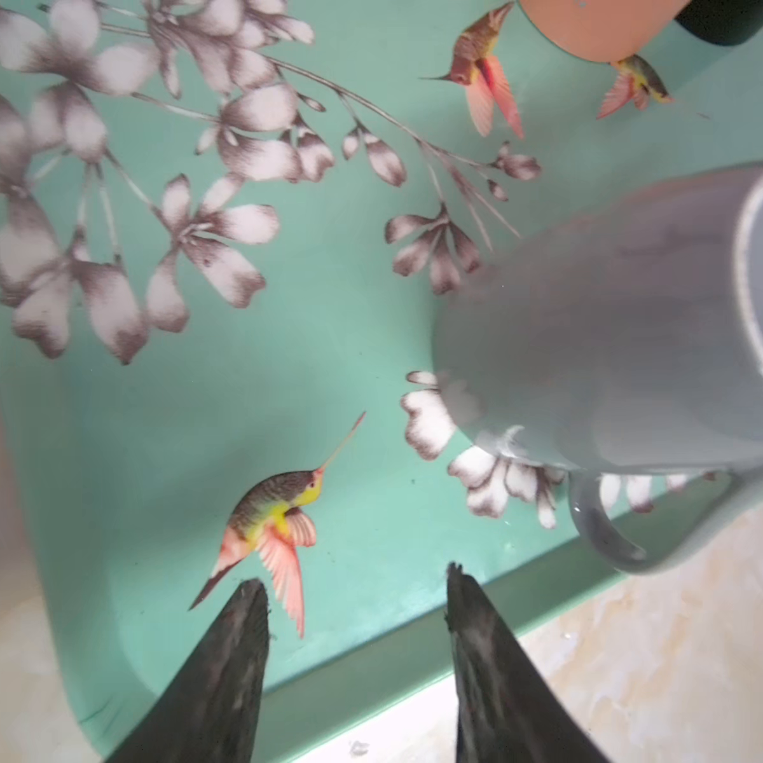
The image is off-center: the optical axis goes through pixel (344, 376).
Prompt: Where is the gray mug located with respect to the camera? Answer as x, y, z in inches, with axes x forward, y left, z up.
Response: (3.6, -2.7, 0.2)

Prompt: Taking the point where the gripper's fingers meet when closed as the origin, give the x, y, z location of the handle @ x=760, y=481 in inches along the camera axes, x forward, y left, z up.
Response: (0.3, -3.9, 1.0)

